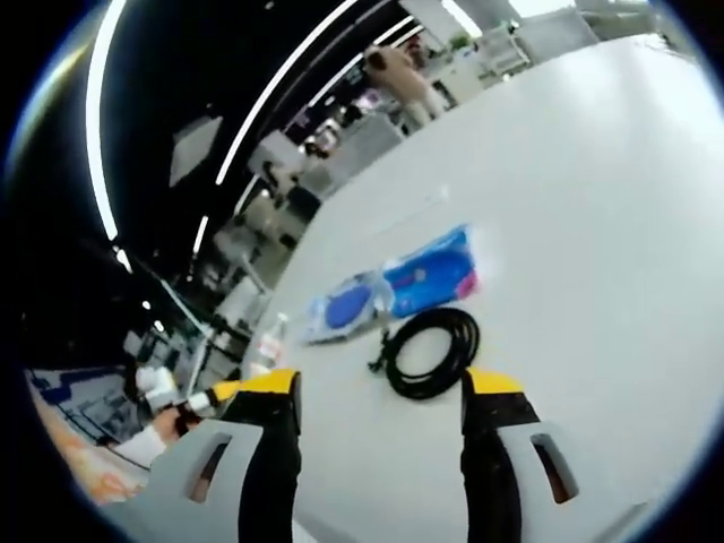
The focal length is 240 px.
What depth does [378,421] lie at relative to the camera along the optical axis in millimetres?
227

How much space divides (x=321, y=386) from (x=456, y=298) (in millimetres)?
242

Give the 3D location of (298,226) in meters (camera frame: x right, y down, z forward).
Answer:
(-1.491, -0.725, 4.429)

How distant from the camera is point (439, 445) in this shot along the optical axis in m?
0.165

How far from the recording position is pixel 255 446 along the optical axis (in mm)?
49

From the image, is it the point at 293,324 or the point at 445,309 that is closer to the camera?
the point at 445,309

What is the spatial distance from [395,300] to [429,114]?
8.938ft

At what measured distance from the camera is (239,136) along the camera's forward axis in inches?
130.61

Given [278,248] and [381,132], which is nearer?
[381,132]

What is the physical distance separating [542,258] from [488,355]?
11.5 cm

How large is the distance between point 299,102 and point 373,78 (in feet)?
6.875

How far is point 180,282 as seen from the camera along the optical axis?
141.36 inches

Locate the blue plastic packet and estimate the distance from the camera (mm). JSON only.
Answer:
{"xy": [396, 289], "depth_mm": 331}

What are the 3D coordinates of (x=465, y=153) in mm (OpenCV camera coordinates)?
(198, -245, 463)

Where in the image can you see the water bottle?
[267,344]

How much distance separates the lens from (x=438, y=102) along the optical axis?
7.394 feet

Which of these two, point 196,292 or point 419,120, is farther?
point 196,292

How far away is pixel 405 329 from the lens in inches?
10.80

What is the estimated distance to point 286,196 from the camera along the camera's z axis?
11.410 ft
